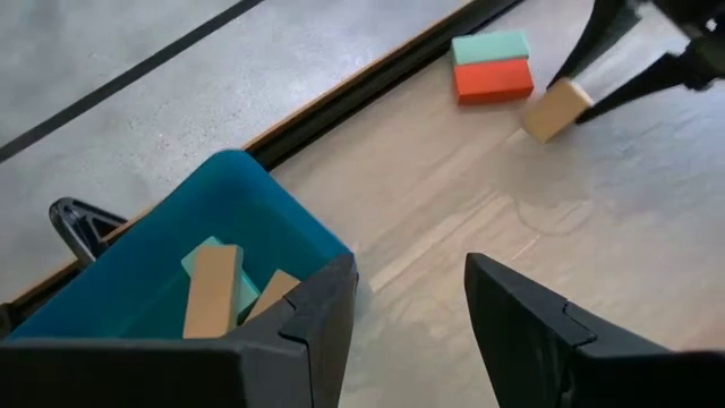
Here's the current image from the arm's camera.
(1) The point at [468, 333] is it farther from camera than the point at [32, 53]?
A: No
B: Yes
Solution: A
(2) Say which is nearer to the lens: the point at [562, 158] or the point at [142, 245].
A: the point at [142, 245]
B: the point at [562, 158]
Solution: A
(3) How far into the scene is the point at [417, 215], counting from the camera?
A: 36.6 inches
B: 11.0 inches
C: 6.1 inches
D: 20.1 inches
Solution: B
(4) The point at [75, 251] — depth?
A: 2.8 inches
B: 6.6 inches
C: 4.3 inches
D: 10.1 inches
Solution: D
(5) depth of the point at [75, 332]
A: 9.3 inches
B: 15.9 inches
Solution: A
